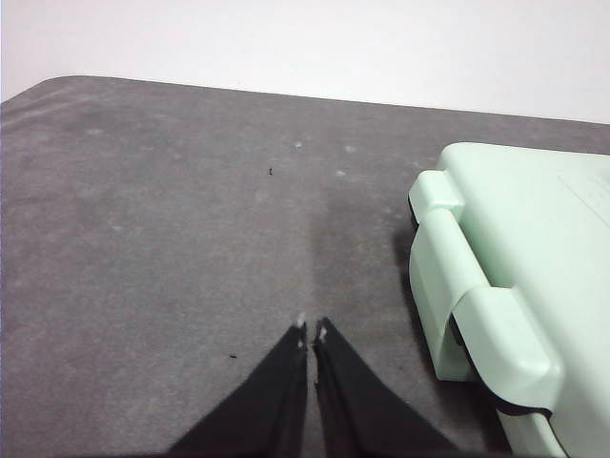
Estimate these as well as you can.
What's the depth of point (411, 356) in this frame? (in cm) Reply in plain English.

Somewhere near 26.8 cm.

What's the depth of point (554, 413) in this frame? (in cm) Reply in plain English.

Somewhere near 17.1 cm.

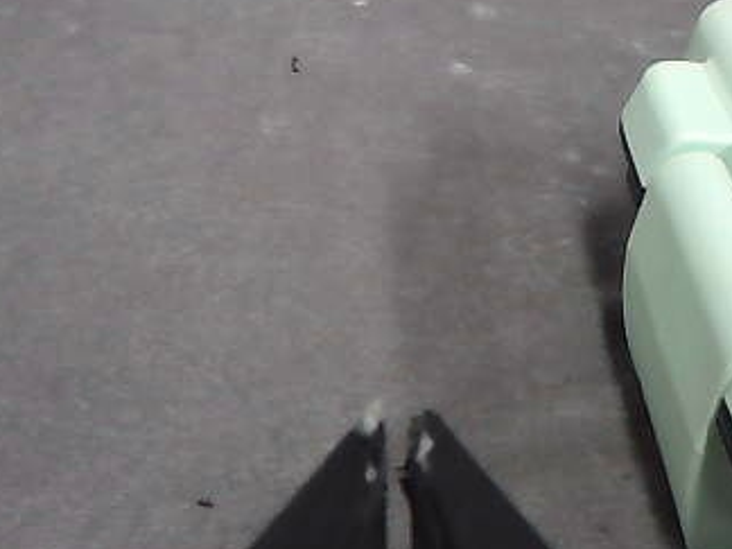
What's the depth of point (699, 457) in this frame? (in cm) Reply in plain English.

Somewhere near 23.4 cm.

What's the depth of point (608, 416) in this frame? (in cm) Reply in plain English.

Somewhere near 29.5 cm.

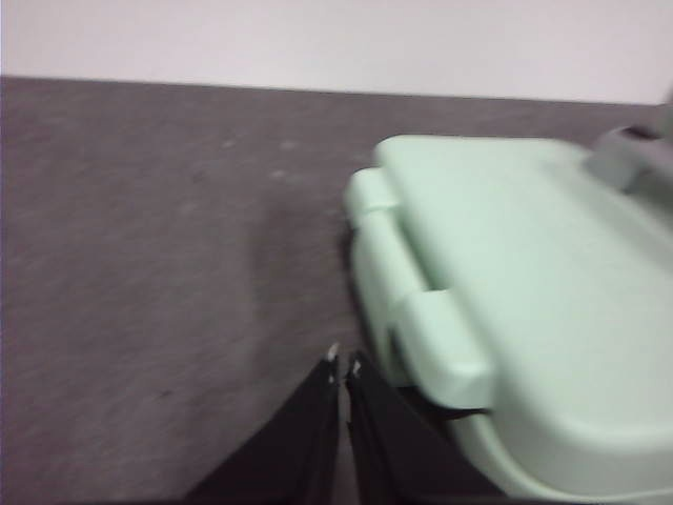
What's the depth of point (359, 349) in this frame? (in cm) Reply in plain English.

Somewhere near 29.3 cm.

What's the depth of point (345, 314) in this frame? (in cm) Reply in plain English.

Somewhere near 31.8 cm.

